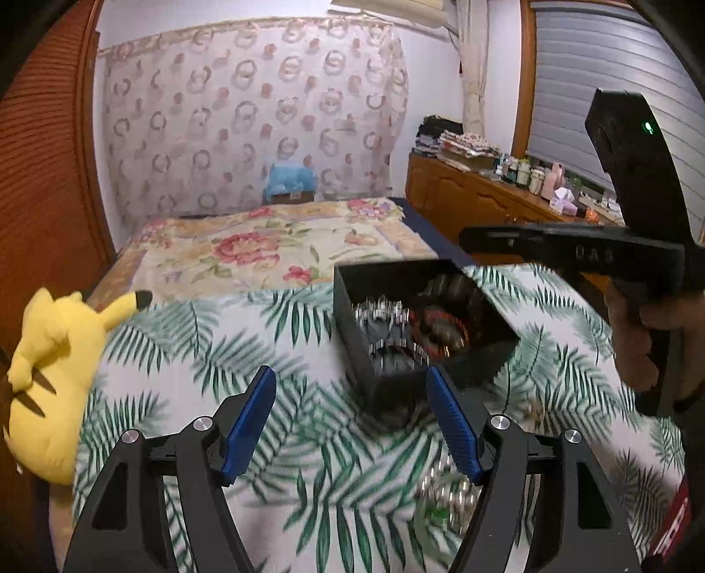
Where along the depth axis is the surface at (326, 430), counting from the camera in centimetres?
It's about 18 centimeters away.

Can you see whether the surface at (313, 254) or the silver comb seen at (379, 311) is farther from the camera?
The surface at (313, 254) is further.

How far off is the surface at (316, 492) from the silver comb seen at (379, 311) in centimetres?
Roughly 18 centimeters in a straight line.

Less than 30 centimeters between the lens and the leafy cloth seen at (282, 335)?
Yes.

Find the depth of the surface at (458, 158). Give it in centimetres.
The camera is 153 centimeters from the surface at (458, 158).

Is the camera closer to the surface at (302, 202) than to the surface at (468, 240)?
No.

